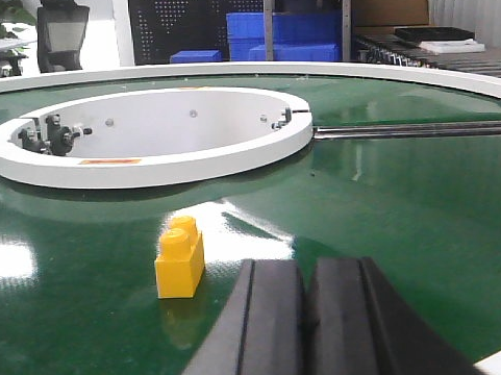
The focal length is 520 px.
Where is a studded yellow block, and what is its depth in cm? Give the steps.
Location: (179, 261)
Opposite edges: (179, 217), (179, 297)
Span in the image = 297 − 217 = 80 px
Physical span ≈ 7.1 cm
Distance = focal length × physical span / span in the image = 520 × 7.1 / 80 = 46.1 cm
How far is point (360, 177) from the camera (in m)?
0.741
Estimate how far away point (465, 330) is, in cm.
40.2
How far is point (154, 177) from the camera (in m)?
0.709
